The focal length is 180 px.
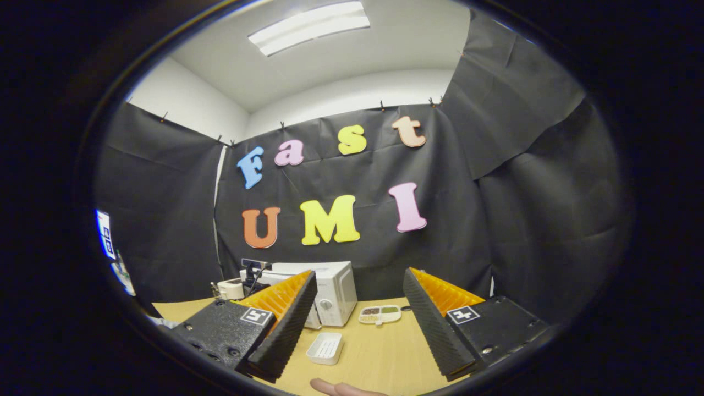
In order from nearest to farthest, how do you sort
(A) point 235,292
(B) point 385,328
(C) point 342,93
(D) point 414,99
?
(B) point 385,328 < (A) point 235,292 < (D) point 414,99 < (C) point 342,93

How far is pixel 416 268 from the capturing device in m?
0.839

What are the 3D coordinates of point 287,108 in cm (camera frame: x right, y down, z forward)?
(-89.5, -137.3, 187.6)

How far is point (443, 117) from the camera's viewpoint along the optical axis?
1.031m

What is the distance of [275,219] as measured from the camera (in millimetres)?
1045

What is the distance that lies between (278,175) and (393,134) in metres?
0.851

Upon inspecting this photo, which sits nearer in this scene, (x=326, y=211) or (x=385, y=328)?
(x=385, y=328)

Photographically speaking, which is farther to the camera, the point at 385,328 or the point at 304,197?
the point at 304,197

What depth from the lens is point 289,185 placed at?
1.116m

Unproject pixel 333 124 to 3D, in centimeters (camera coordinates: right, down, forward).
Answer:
(-17.0, -64.4, 118.2)

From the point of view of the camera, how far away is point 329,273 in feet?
1.820

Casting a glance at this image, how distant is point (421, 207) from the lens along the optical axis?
3.018 ft

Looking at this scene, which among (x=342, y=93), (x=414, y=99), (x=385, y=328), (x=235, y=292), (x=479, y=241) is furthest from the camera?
(x=342, y=93)

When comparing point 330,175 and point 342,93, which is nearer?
point 330,175

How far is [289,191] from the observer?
3.619 ft

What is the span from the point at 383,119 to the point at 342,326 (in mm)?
1375

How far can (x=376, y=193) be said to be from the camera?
1.008 m

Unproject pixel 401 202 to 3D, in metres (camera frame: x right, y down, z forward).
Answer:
(0.253, 0.004, 0.950)

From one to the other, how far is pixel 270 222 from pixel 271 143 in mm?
701

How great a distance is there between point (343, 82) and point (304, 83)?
558mm

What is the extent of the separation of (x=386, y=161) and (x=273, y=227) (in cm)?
85.2

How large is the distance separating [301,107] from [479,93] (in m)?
1.928

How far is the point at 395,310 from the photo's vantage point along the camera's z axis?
55.8 centimetres
